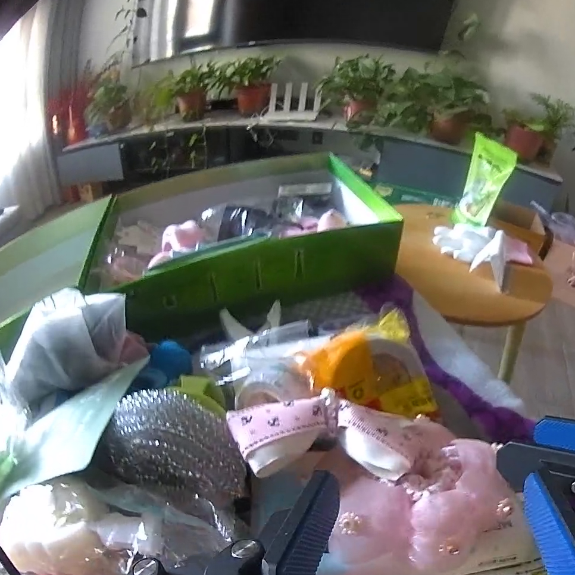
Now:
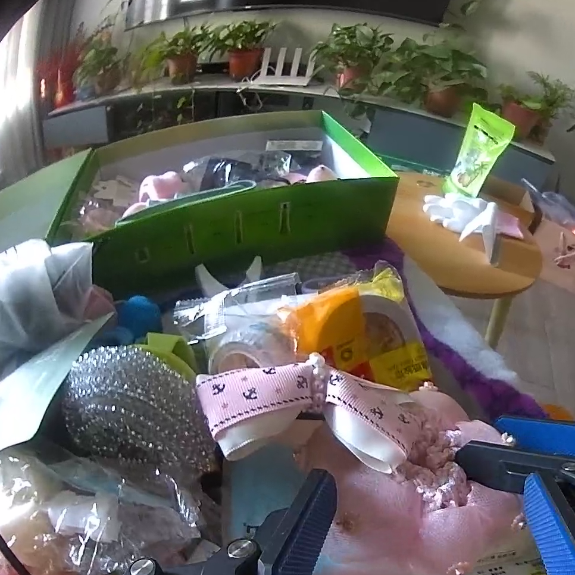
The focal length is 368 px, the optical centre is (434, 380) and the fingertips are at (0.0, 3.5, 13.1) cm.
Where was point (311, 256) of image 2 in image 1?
[326, 297]
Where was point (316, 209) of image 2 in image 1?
[328, 254]
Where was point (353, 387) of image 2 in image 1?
[361, 412]
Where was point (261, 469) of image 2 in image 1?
[286, 493]
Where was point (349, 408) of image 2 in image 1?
[357, 428]
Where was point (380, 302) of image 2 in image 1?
[387, 344]
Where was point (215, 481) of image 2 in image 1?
[245, 505]
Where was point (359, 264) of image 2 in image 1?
[370, 304]
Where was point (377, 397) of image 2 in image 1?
[382, 420]
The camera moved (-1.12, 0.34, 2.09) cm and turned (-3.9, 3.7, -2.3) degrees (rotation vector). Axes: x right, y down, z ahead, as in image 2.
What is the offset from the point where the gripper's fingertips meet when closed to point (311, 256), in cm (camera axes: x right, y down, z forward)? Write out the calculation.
Same point in image 1: (326, 297)
Lens distortion: too large to triangulate
Depth by eye ≈ 27.8 cm
Right of the camera ≈ -10.1 cm
Down from the camera ≈ -10.2 cm
Offset = (right, down, depth) - fingertips = (-10.1, -10.2, 27.8) - (0.0, 3.5, 13.1) = (-10.1, -13.7, 14.7) cm
Between the fingers? no
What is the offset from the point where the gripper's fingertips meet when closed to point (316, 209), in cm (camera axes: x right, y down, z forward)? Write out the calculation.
Same point in image 1: (328, 254)
Lens distortion: too large to triangulate
Depth by eye ≈ 24.5 cm
Right of the camera ≈ -8.8 cm
Down from the camera ≈ -12.9 cm
Offset = (right, down, depth) - fingertips = (-8.8, -12.9, 24.5) - (0.0, 3.5, 13.1) = (-8.8, -16.4, 11.4) cm
Between the fingers? no
